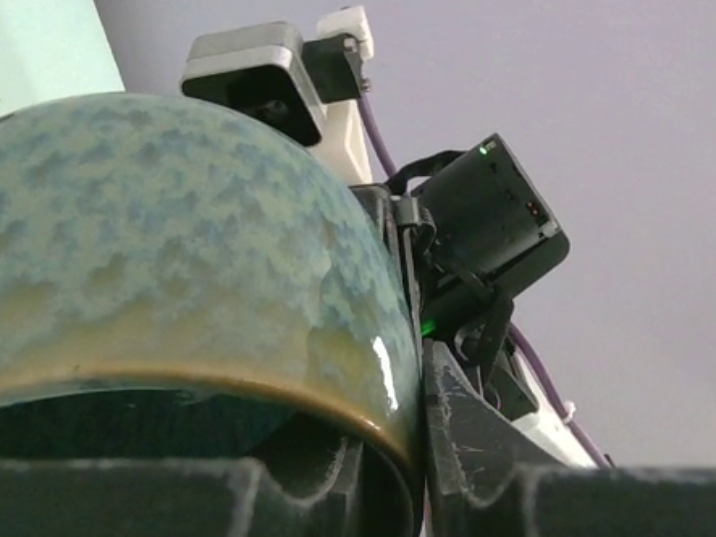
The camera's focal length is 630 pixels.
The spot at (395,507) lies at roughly 11 centimetres from the camera.
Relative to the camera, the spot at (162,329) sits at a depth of 8 centimetres.
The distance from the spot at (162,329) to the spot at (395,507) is 5 centimetres.
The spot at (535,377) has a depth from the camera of 39 centimetres.
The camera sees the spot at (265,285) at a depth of 9 centimetres.
